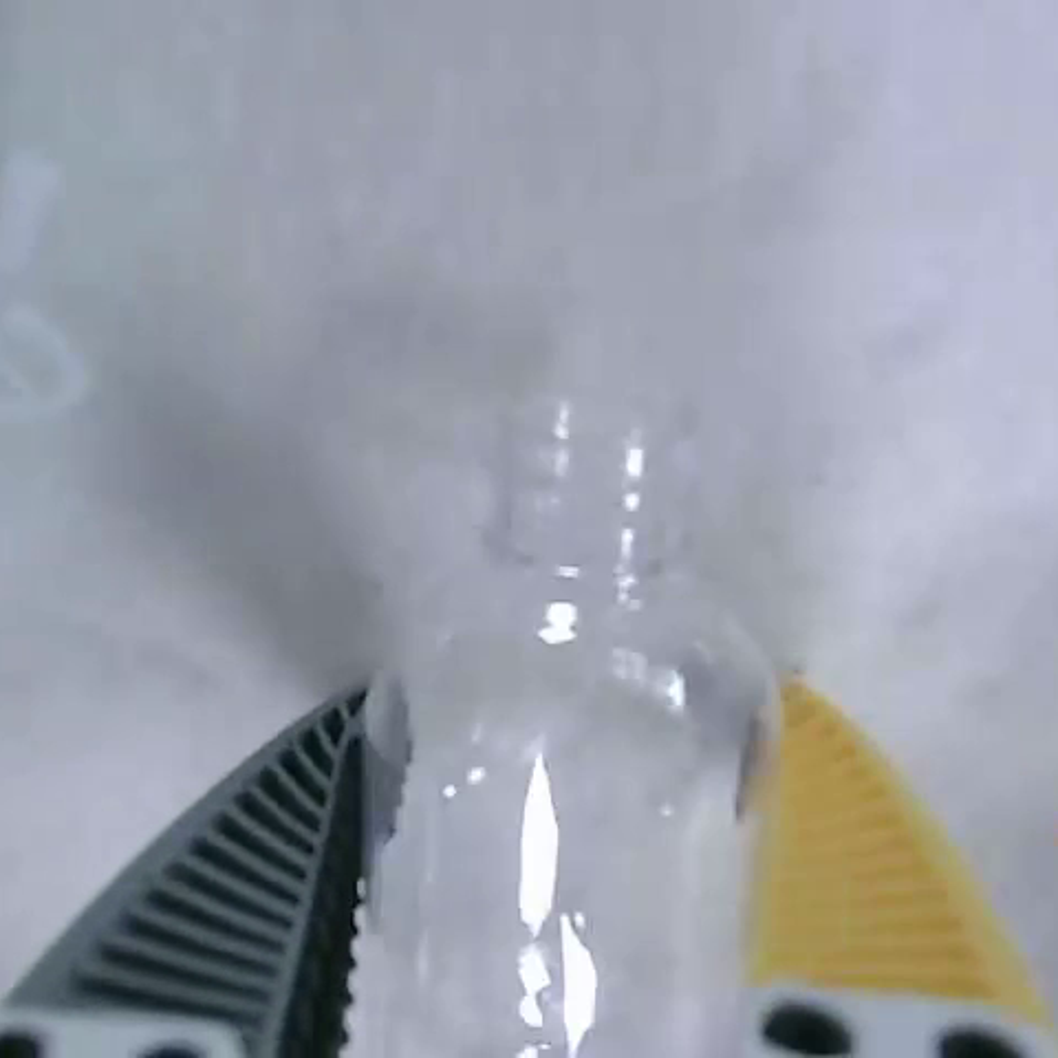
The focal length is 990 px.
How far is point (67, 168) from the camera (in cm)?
10.0
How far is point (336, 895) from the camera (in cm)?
9.6
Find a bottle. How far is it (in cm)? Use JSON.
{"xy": [556, 893], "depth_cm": 13.2}
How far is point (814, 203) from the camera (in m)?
0.103
